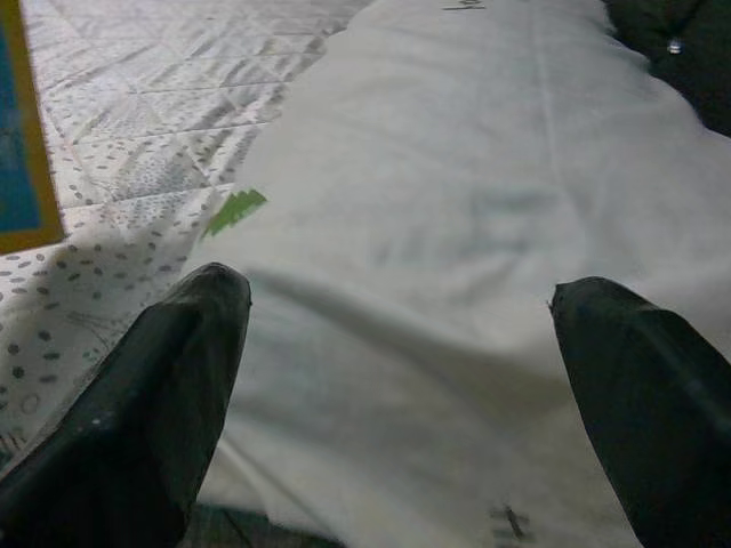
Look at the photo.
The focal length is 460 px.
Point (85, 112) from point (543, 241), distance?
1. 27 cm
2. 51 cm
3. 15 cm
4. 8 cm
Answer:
2.
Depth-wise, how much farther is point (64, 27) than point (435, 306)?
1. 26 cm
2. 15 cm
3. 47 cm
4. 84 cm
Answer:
3.
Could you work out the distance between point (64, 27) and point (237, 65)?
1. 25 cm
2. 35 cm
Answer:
1.
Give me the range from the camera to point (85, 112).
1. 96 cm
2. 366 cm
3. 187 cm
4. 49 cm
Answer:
4.
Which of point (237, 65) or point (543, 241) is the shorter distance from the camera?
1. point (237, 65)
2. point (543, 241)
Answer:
2.
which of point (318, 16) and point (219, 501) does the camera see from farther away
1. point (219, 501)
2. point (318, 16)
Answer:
2.
